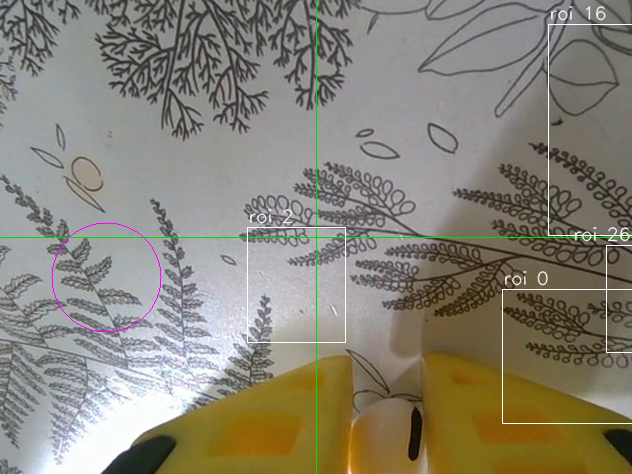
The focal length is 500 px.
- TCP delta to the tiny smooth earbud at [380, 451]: 0.00 m to the left, 0.01 m down and 0.01 m back
